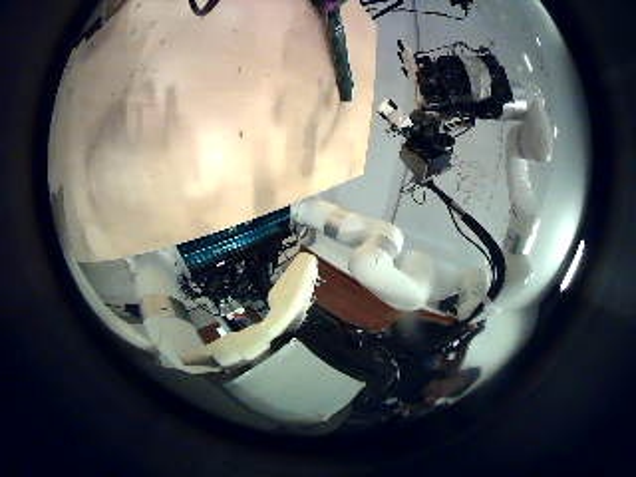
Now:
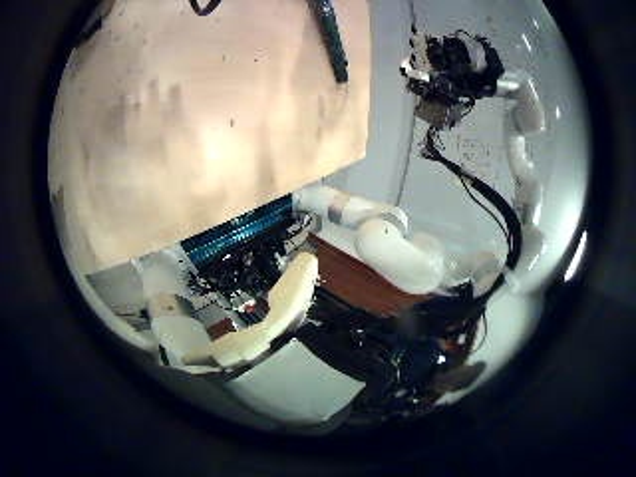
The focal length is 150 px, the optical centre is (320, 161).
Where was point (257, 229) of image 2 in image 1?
[253, 239]
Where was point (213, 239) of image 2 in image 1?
[210, 245]
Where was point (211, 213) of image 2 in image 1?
[210, 220]
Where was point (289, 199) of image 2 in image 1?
[287, 212]
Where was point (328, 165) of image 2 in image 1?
[328, 181]
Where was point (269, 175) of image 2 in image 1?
[269, 188]
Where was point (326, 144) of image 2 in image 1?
[327, 159]
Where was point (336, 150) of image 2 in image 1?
[335, 165]
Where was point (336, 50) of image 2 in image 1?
[344, 70]
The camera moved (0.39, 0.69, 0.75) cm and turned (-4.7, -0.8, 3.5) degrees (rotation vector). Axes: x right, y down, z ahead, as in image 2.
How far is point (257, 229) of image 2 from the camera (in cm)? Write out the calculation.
Match in image 1: (253, 239)
Lens distortion: too large to triangulate
Depth by eye ~ 37.6 cm
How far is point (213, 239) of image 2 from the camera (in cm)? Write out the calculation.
Match in image 1: (210, 245)
Lens distortion: too large to triangulate
Depth by eye ~ 28.4 cm
